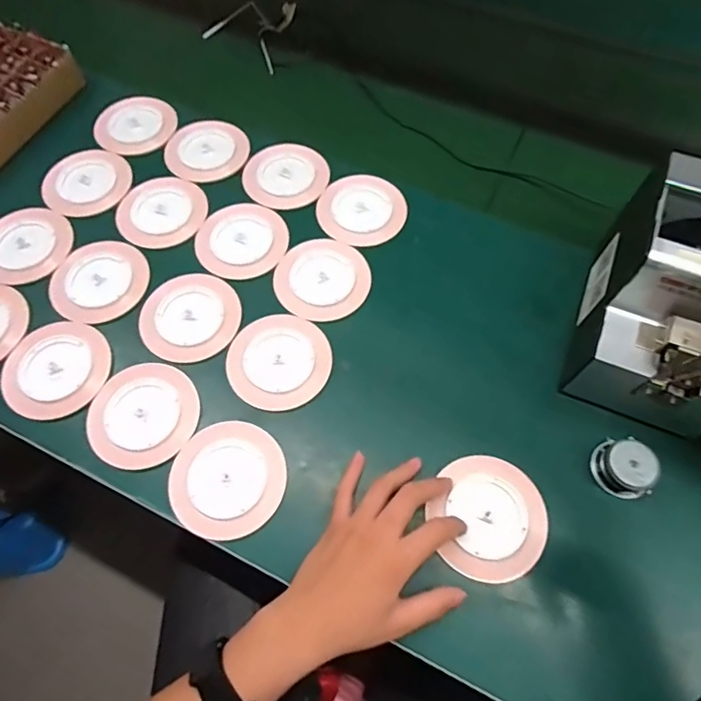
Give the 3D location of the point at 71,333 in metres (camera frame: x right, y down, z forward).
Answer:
(-0.284, -0.018, 0.504)

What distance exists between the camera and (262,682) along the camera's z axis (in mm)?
345

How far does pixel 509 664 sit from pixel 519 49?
716 mm

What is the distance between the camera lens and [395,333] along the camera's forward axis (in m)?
0.516

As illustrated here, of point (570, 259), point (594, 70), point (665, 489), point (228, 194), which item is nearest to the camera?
point (665, 489)

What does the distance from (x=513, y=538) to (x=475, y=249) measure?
299mm

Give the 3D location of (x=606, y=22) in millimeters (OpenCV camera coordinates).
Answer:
(412, -527, 797)

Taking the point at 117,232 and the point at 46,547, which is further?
the point at 46,547

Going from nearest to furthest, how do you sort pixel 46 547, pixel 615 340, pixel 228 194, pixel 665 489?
pixel 615 340 < pixel 665 489 < pixel 228 194 < pixel 46 547

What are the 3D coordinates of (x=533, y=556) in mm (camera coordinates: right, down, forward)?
(152, 171, 413)

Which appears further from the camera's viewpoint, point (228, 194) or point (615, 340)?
point (228, 194)

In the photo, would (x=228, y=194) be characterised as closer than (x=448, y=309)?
No

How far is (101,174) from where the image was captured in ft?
1.952

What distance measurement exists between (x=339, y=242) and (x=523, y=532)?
1.130 ft

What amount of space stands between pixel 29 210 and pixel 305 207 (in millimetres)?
316

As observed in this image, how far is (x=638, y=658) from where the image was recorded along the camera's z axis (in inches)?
18.08

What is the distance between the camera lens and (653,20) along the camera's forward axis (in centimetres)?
78.8

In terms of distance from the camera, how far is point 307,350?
0.491 meters

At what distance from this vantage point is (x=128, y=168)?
1.984ft

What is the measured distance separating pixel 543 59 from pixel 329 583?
69.5 centimetres

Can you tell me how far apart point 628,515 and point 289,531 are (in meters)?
0.332

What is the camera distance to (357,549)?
0.379 meters

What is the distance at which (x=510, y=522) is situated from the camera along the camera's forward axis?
423 millimetres
